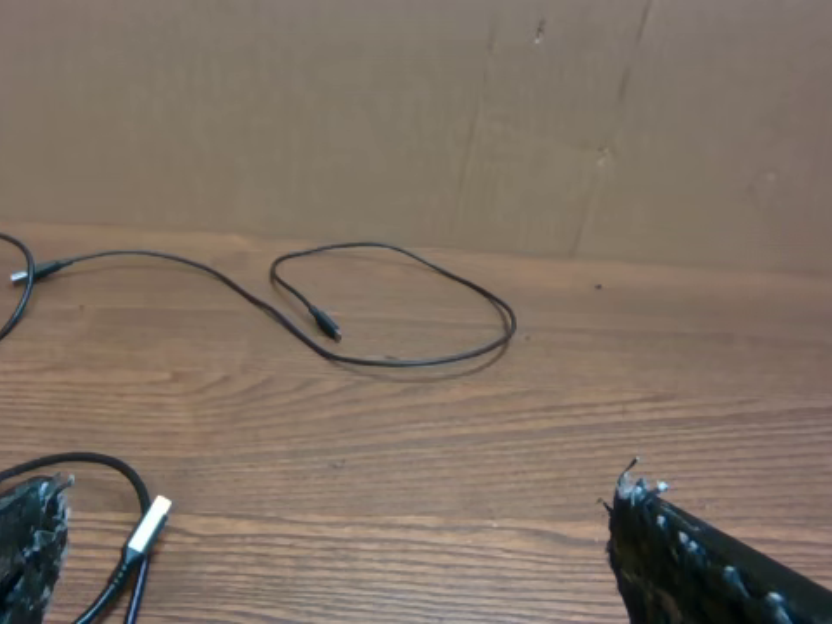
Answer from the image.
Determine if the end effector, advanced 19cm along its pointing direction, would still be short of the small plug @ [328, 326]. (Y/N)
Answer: Y
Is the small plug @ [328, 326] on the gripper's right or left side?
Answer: Left
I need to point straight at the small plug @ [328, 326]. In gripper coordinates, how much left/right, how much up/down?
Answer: Left: 1.5cm and down: 13.9cm
